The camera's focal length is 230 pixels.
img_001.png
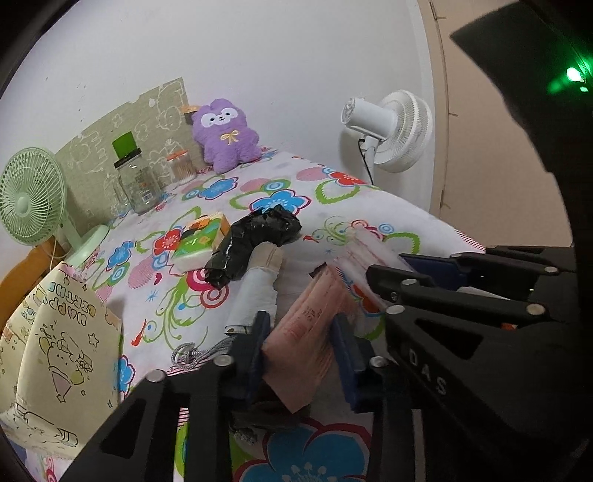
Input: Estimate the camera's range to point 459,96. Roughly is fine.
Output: 605 millimetres
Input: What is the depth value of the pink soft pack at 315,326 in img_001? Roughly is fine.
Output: 109 millimetres
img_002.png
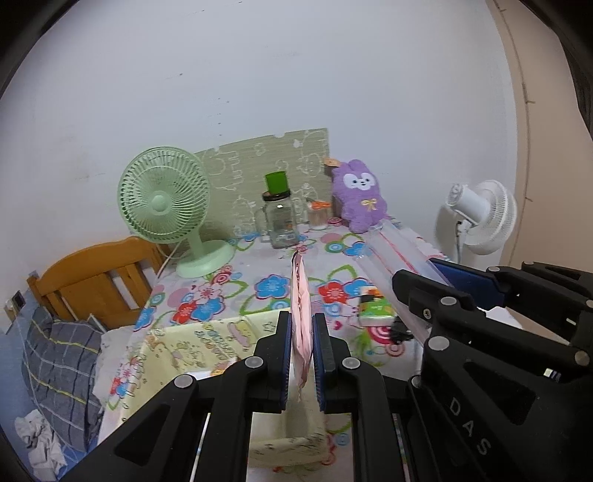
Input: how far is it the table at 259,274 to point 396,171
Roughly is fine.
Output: 553 millimetres
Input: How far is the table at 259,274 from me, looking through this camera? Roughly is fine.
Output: 484 millimetres
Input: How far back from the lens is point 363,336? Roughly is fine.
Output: 307 millimetres
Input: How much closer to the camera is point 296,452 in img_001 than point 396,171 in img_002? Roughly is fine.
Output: 578 millimetres
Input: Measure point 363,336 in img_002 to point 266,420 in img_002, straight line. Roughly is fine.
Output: 184 millimetres
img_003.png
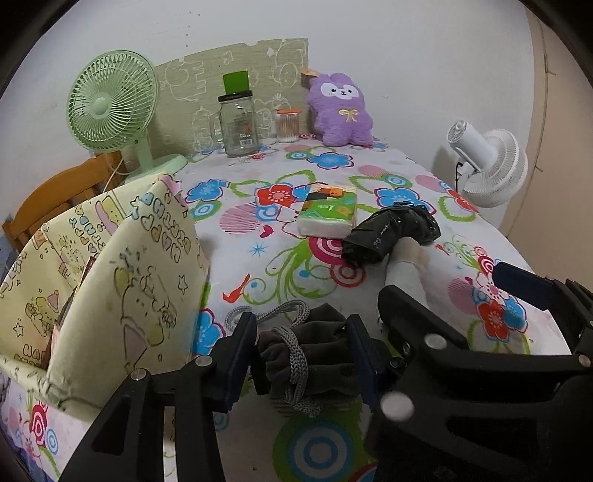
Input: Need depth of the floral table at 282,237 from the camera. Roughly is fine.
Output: 220 millimetres
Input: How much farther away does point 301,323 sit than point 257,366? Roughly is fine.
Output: 23 millimetres
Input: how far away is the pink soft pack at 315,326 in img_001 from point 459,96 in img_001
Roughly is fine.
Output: 1117 millimetres
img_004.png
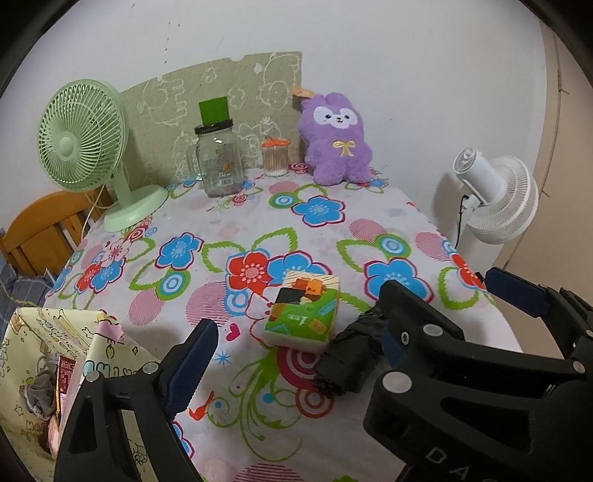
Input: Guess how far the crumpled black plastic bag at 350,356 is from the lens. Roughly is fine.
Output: 146 millimetres
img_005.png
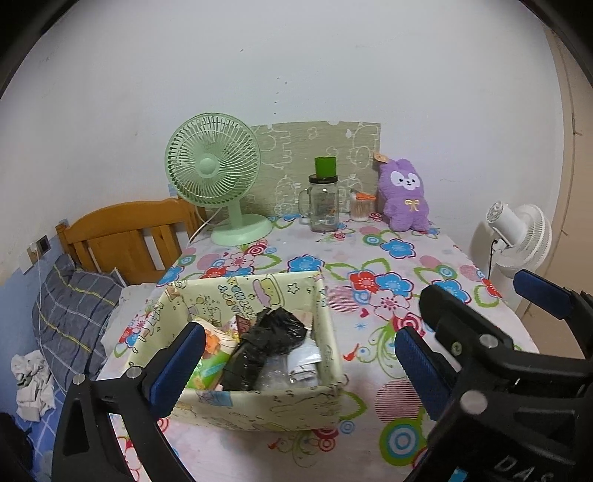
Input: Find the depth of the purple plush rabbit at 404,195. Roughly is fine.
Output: 528 millimetres
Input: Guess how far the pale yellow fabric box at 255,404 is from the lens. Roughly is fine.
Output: 138 millimetres
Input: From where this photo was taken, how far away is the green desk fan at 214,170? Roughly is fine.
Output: 406 millimetres
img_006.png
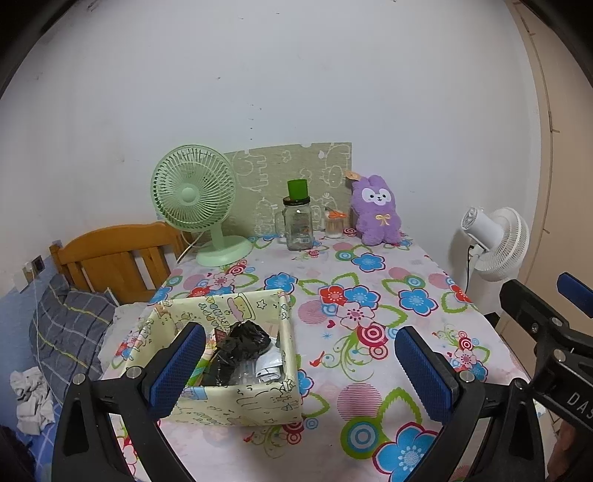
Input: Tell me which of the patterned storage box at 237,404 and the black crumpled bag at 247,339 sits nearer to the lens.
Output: the patterned storage box
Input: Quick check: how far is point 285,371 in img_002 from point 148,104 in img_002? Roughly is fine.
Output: 722 millimetres
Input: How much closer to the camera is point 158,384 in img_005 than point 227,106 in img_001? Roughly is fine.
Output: 392 millimetres
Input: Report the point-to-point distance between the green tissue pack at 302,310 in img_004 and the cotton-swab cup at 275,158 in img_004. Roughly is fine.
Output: 347 millimetres
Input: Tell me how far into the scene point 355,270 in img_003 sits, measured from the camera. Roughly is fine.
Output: 184 millimetres
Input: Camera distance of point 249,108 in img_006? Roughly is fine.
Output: 550 millimetres
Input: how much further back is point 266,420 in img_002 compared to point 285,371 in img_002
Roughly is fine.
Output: 106 millimetres
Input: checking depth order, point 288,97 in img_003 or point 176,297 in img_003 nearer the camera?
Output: point 176,297 in img_003
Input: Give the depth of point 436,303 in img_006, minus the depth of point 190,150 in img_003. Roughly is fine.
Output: -143 millimetres
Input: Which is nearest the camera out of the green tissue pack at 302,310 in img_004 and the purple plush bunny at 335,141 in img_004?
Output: the green tissue pack
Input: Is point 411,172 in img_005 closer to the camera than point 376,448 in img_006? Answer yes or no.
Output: no
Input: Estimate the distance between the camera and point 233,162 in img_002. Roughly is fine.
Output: 575 millimetres
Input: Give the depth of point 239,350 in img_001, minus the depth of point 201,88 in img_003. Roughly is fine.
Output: -324 millimetres
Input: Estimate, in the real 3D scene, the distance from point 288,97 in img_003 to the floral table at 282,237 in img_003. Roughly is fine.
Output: 460 millimetres
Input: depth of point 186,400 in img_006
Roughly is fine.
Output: 171 millimetres
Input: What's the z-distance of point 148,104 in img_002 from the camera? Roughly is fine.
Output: 425 millimetres
